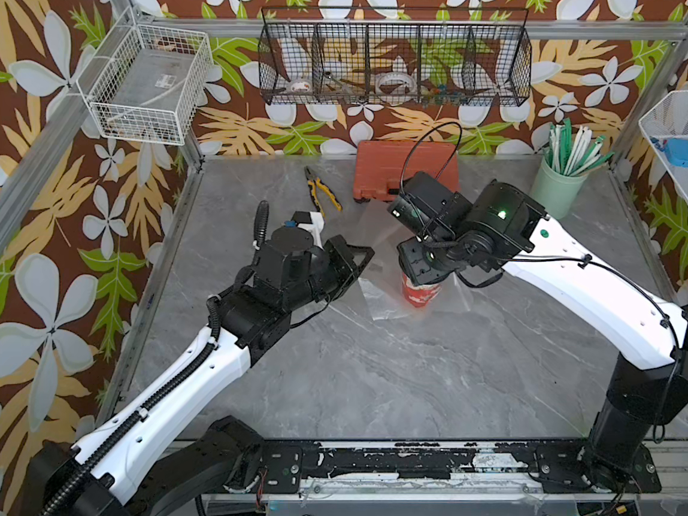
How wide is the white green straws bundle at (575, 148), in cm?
12.1
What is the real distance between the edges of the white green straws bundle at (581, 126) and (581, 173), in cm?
10.8
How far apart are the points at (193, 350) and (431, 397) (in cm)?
49.9
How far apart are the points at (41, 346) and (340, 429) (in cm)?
51.3
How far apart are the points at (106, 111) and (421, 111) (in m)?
0.70
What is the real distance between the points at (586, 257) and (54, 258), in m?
0.80
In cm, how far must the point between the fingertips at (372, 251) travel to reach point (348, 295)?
8.8
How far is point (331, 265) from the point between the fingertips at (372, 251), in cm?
11.2
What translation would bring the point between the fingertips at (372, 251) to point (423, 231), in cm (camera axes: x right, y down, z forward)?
6.6, -4.9, -23.3
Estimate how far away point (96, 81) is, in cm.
78.5
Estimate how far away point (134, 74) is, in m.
0.89
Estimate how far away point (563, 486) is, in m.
0.74
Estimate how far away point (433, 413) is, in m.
0.81
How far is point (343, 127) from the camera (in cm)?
119.3
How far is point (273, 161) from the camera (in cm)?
123.8
